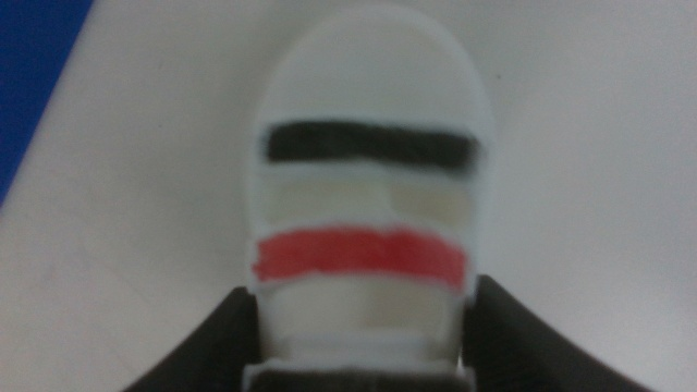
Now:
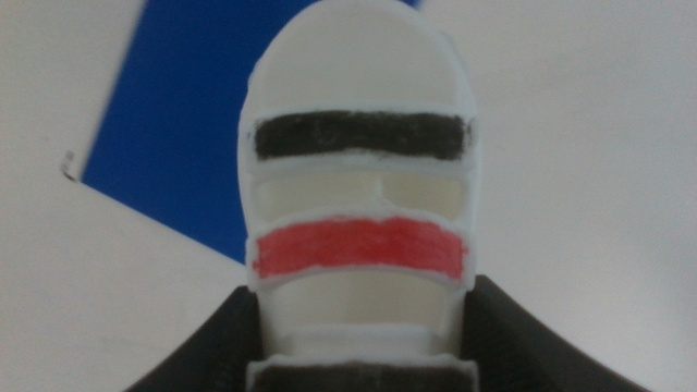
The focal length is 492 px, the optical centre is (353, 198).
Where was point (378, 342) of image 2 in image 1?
moved
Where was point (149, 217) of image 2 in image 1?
out of view
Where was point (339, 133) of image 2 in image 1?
moved
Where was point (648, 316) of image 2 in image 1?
[592, 317]
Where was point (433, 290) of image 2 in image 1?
moved
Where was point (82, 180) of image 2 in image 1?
out of view
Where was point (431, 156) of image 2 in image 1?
moved
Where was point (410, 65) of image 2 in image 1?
moved
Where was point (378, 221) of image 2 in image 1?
moved
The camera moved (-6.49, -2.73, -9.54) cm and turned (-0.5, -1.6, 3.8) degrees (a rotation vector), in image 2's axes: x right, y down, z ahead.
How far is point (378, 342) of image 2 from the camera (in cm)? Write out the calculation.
Match in image 1: it moved, so can't triangulate
Estimated depth: about 8.6 cm
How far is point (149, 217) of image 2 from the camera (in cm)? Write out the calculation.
Match in image 1: out of view, so can't triangulate
Estimated depth: about 22.8 cm
